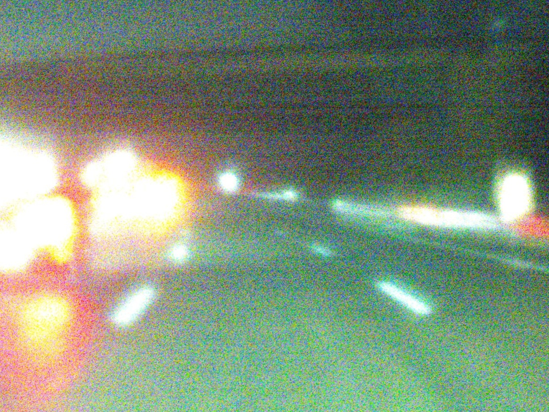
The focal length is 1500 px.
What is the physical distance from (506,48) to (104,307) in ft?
129

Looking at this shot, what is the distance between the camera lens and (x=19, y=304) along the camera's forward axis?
68.9 ft

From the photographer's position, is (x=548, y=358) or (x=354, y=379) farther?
(x=548, y=358)

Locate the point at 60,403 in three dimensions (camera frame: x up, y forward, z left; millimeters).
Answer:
(-1437, 11029, 1570)

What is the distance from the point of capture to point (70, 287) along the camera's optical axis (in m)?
21.2

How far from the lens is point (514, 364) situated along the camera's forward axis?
1303 cm

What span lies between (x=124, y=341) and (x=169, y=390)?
3813mm

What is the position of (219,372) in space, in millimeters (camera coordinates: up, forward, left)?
(-1391, 12632, 459)

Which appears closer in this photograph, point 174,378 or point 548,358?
point 174,378

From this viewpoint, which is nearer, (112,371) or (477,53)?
(112,371)

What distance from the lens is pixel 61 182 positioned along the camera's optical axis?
70.0ft

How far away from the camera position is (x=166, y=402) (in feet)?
36.6

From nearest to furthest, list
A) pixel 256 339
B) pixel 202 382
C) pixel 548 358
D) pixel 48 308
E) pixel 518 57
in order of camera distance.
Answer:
pixel 202 382 < pixel 548 358 < pixel 256 339 < pixel 48 308 < pixel 518 57

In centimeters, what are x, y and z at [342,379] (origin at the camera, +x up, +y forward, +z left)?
(-141, 1226, -56)

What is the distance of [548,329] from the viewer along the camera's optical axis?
16.7 meters

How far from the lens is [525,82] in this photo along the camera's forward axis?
57724mm

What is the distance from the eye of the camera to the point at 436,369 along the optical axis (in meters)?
13.3

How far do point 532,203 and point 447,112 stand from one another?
1861 cm

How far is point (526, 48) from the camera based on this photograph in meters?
57.4

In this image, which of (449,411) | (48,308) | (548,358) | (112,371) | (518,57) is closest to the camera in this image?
(449,411)

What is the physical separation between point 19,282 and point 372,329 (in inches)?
256

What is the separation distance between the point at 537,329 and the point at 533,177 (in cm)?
2566

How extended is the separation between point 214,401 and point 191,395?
0.32m
